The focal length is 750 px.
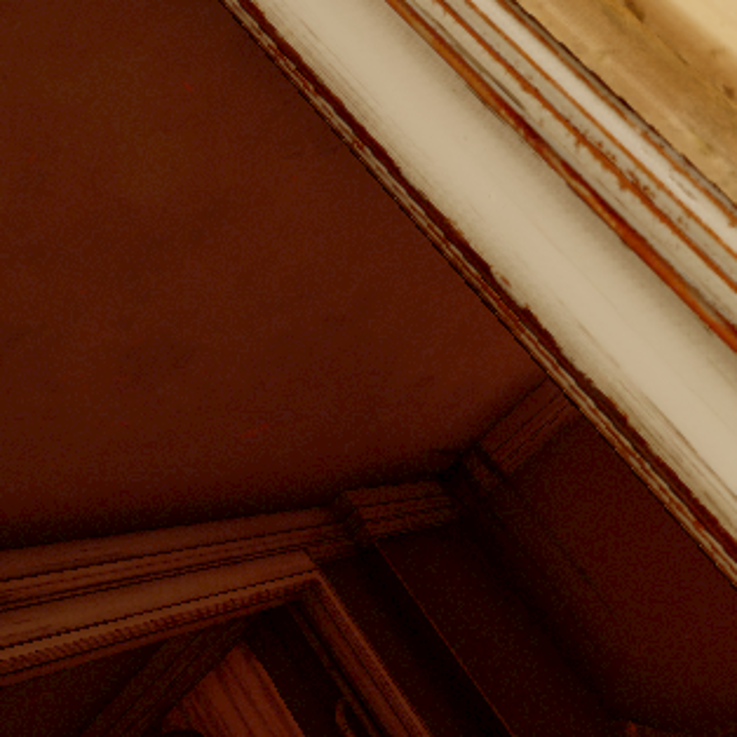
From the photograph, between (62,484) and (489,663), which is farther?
(489,663)

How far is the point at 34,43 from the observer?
247cm

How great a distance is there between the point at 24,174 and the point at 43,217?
197mm

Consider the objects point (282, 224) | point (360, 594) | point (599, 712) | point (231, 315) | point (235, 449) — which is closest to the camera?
point (282, 224)

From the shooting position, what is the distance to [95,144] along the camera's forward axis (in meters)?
2.83

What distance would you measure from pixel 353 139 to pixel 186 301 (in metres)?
2.69

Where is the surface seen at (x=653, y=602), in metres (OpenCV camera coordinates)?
(2.84, 2.35, 7.25)

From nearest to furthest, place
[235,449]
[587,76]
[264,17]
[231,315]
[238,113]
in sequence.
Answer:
1. [587,76]
2. [264,17]
3. [238,113]
4. [231,315]
5. [235,449]

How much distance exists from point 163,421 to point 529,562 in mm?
4957

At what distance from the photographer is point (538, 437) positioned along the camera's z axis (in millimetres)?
8038

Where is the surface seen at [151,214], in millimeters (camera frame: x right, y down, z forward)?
(-887, -592, 3208)

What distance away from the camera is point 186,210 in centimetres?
331

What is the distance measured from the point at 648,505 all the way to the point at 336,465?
10.7 feet

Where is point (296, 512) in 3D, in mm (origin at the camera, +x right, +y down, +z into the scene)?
(-641, 1316, 6558)

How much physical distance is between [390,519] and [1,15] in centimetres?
562

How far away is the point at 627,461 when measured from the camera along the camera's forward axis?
93cm

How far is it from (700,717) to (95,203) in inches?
276

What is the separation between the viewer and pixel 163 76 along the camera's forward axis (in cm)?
282

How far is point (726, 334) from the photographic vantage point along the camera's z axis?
0.76 m

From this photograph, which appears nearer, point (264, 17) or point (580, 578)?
point (264, 17)

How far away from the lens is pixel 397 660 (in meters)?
6.06

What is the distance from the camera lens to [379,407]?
601 cm

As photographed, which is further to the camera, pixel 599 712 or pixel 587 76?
pixel 599 712
